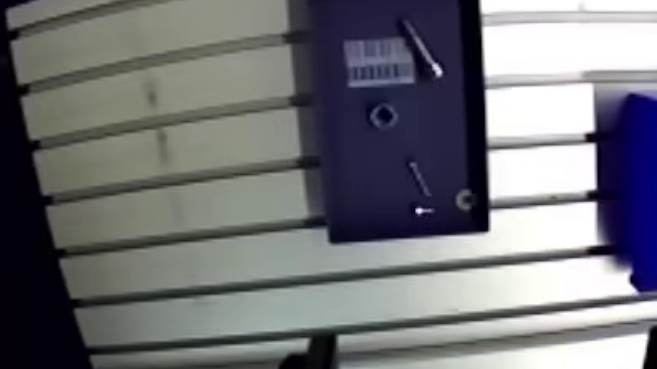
Seen from the camera, the dark tray near column 346, row 171 lies at a depth of 491 mm.
Judging from the image, the barcode label near column 378, row 65 is about 52 mm long.
The long bolt near column 422, row 48 sits 447 mm from the camera.
